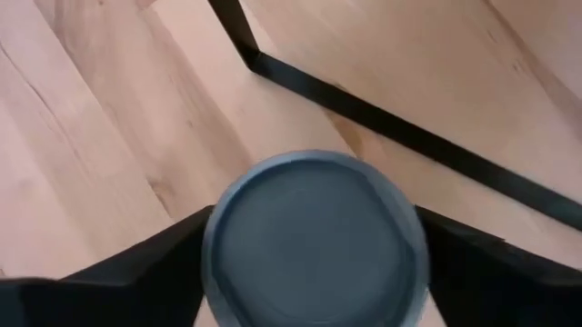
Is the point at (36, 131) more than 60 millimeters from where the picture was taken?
yes

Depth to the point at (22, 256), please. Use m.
approx. 0.150 meters

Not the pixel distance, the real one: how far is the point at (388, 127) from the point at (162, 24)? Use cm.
approx. 12.6 centimeters

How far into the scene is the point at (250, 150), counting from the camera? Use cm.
approx. 14.3 centimeters

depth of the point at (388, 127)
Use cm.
approx. 13.8 centimeters

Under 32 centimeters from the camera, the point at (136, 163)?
yes

